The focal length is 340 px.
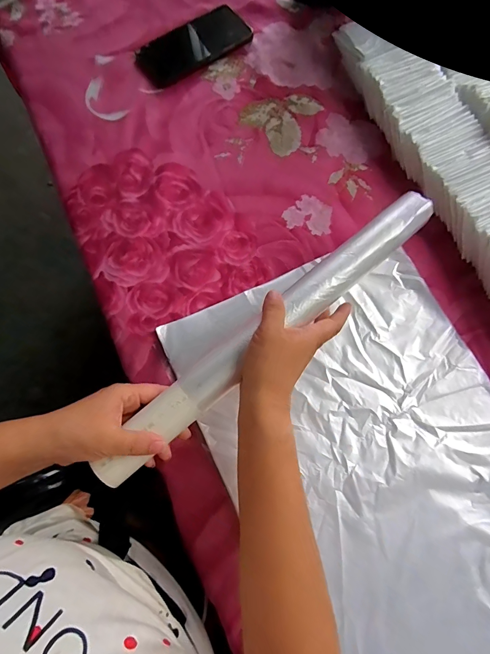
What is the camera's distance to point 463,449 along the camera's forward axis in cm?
35.5

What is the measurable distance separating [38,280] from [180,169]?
32.06 inches

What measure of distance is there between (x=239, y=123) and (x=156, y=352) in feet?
1.086

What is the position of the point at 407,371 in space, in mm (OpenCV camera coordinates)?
(181, 51, 378)

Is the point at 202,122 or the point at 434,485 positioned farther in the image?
the point at 202,122

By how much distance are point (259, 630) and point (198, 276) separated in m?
0.335

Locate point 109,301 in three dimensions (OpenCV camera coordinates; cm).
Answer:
(-16.6, -3.1, 40.5)

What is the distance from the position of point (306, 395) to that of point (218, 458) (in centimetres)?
11.6

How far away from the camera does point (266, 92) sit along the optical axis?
1.584ft

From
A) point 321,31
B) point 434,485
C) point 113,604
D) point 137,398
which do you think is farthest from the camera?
point 321,31

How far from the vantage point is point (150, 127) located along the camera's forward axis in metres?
0.464

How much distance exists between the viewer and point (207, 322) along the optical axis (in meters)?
0.385

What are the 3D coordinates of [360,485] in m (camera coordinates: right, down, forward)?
(0.118, 0.164, 0.342)

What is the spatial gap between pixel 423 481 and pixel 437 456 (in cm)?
3.0

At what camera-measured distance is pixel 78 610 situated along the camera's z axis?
0.631ft

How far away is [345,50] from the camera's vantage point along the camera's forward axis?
18.44 inches

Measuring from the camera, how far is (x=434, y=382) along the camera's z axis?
37.5 centimetres

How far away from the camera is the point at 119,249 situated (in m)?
0.417

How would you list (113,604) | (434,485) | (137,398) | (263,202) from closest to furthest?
(113,604), (137,398), (434,485), (263,202)

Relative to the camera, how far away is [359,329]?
391mm

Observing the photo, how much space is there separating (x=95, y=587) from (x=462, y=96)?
62.3cm

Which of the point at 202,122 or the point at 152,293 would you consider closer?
the point at 152,293

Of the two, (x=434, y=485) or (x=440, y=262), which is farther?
(x=440, y=262)
